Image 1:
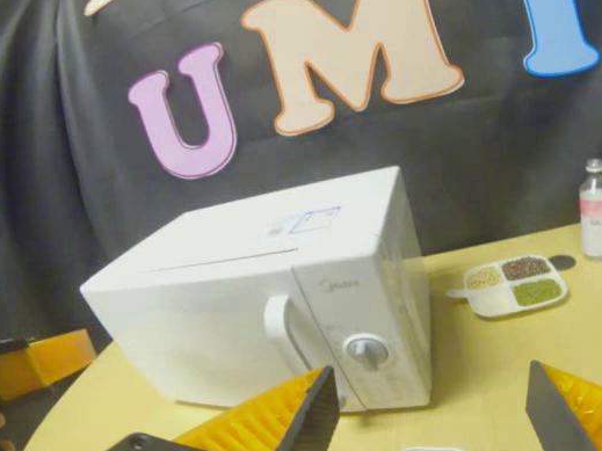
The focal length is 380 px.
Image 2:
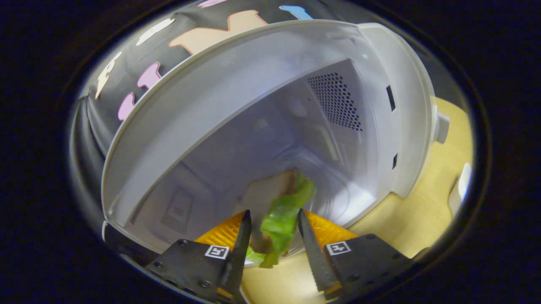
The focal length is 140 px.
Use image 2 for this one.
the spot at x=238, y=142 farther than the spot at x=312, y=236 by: 0.236 meters
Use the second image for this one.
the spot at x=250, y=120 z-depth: 0.315 meters
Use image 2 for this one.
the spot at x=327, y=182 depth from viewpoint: 0.204 meters
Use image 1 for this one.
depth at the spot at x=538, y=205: 0.570 meters
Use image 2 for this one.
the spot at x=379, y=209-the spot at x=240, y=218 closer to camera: The spot at x=240, y=218
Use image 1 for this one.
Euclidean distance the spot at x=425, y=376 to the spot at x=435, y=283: 0.263 meters
